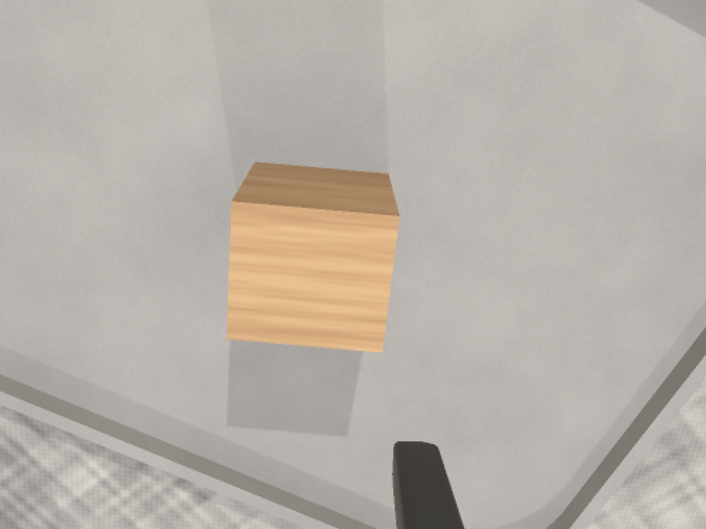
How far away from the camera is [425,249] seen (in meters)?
0.202

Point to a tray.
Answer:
[338,47]

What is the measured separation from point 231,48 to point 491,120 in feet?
0.246

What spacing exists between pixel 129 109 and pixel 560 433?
171 millimetres

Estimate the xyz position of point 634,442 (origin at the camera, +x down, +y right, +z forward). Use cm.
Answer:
(5.7, 9.0, 22.0)

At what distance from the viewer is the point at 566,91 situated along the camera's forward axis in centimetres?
18.6

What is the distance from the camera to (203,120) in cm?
18.7

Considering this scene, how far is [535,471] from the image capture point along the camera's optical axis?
0.232m

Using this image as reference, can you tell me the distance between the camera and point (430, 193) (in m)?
0.196

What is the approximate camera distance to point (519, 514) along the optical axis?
0.781 ft

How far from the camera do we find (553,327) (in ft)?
0.695

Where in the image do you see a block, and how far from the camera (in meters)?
[311, 256], 0.157 meters

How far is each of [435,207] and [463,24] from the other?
5.1 cm

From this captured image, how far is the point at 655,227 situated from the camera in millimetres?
200

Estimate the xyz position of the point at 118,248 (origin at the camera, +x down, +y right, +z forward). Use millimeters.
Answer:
(-5, -72, 201)
